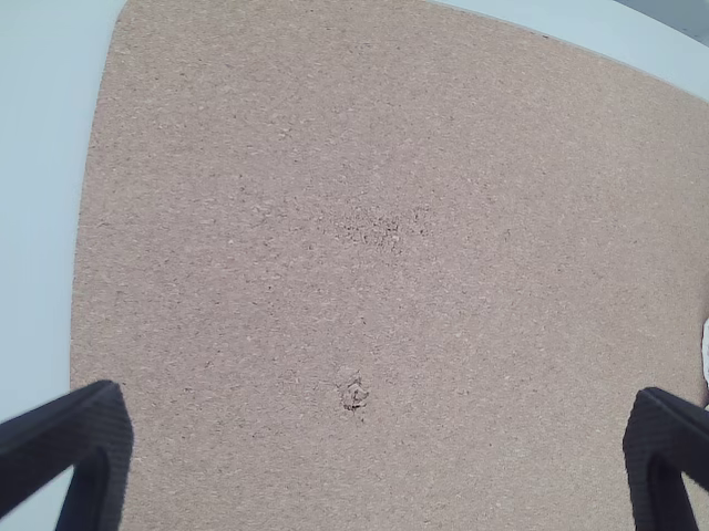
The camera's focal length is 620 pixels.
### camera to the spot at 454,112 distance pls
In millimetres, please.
About 276 millimetres.

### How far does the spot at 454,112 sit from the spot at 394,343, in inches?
About 4.3 inches.

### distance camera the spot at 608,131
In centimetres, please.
About 31.0 centimetres.

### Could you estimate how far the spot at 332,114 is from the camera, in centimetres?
About 25.5 centimetres.

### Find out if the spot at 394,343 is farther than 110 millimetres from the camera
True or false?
True.

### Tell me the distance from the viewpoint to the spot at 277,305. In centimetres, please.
About 24.3 centimetres.

